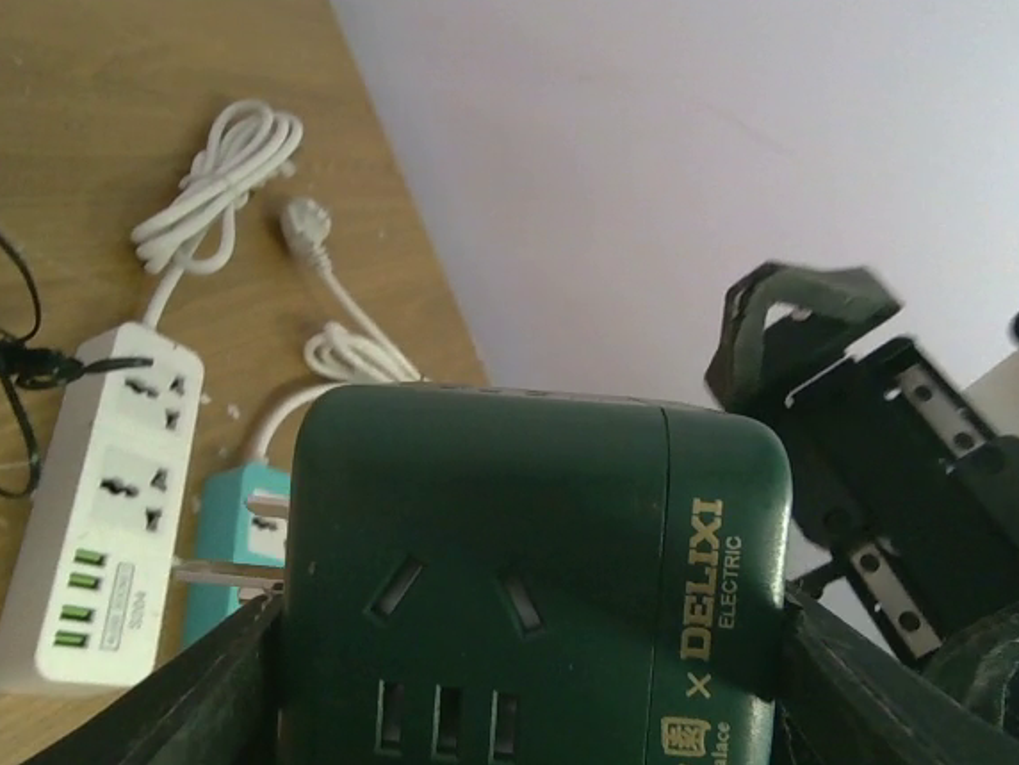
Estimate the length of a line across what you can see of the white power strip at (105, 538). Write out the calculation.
Actual size: about 15.9 cm
Opposite edges: (62, 695), (162, 337)
Size in pixels = sqrt((162 - 62)^2 + (695 - 337)^2) = 372 px
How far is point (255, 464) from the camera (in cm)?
37.1
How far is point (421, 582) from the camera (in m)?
0.08
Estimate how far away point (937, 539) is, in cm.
20.9
